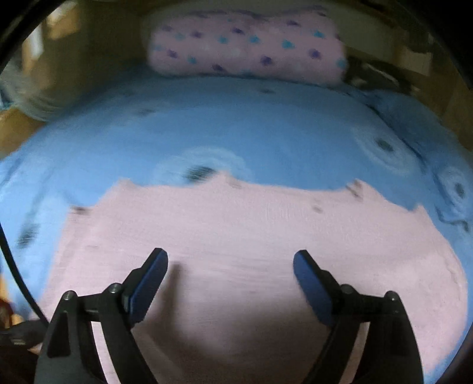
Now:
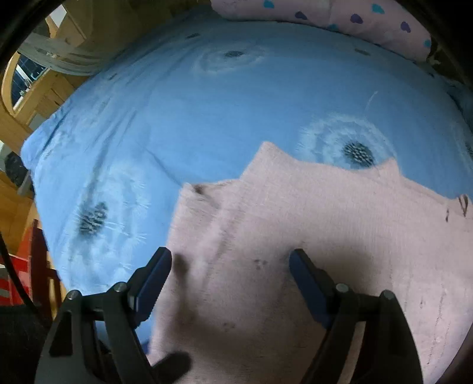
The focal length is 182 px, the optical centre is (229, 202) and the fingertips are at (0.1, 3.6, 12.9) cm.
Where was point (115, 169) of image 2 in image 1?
[45, 201]
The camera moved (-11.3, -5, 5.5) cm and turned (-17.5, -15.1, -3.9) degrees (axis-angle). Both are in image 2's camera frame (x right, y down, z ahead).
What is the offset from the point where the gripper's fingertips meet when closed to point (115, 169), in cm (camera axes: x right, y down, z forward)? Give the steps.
Same point in image 1: (45, 201)
Lens distortion: too large to triangulate
Estimated depth: about 21.5 cm
Right of the camera: about -15.9 cm
Down from the camera: about -4.5 cm
From the fingertips = (right, down, depth) - fingertips = (-15.9, -4.5, 21.5) - (0.1, 3.6, 12.9) = (-16.0, -8.1, 8.6) cm
Between the fingers? no
